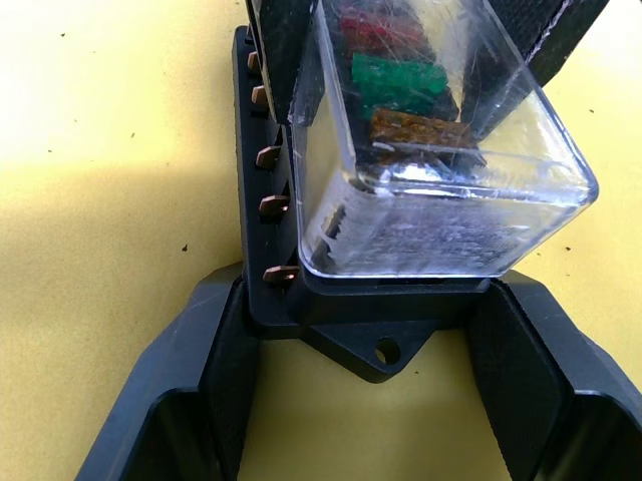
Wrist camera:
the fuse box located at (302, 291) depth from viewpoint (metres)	0.069
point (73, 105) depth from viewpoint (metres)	0.110
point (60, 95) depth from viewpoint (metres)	0.111
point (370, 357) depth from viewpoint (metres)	0.076
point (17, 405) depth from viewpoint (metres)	0.073
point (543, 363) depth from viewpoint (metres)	0.063
